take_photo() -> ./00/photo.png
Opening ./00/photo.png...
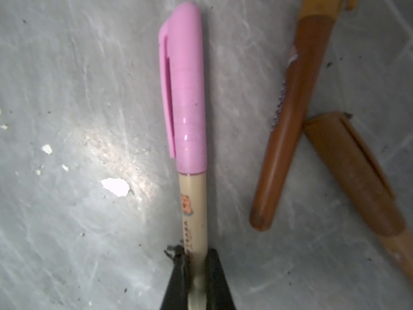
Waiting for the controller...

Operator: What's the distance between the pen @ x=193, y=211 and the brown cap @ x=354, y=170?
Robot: 6.6 cm
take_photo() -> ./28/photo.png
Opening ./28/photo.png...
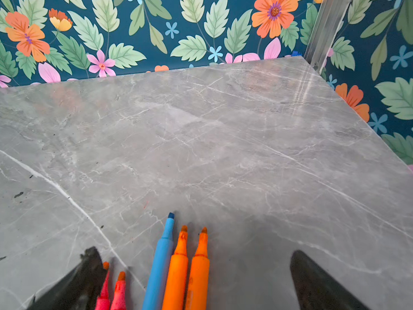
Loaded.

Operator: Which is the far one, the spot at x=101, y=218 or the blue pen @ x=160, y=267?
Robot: the spot at x=101, y=218
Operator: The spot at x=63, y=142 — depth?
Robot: 26.6 cm
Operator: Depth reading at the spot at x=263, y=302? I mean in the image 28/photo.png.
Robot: 14.9 cm
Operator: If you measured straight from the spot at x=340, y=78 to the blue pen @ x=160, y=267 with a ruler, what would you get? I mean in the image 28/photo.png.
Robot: 45.0 cm
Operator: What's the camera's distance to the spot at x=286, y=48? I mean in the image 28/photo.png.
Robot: 42.4 cm
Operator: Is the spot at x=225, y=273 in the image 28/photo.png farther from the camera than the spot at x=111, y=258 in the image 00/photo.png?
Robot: yes
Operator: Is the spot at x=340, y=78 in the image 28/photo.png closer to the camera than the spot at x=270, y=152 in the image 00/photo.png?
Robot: no
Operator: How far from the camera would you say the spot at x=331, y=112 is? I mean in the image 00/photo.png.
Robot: 7.9 cm
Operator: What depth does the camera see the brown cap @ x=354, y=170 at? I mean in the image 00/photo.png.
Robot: 7.8 cm
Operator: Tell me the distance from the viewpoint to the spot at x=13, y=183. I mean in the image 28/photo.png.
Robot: 22.3 cm
